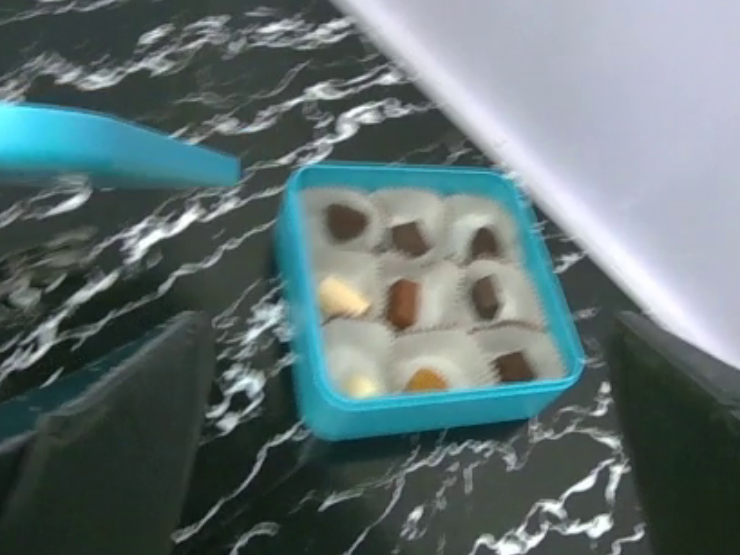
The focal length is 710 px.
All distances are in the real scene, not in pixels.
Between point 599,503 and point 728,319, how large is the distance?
205mm

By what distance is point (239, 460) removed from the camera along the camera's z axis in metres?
0.444

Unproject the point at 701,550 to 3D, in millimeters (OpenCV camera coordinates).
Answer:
(47, 39, 100)

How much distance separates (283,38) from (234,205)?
0.679 feet

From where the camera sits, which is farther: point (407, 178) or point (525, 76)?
point (525, 76)

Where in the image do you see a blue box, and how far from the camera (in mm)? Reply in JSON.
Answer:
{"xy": [426, 411], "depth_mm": 452}

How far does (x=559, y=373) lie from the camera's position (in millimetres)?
494

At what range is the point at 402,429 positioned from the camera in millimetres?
471

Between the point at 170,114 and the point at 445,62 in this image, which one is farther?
the point at 445,62

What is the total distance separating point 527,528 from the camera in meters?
0.467

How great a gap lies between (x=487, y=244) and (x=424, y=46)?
24.7cm

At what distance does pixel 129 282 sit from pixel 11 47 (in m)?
0.238

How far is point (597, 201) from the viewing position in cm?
62.4

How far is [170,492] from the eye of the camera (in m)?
0.131

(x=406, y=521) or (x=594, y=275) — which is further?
(x=594, y=275)

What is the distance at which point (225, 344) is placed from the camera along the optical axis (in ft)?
1.580

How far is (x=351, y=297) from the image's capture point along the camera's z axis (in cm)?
49.4

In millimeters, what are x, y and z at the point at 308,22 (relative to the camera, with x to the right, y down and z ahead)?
(-60, -249, 682)
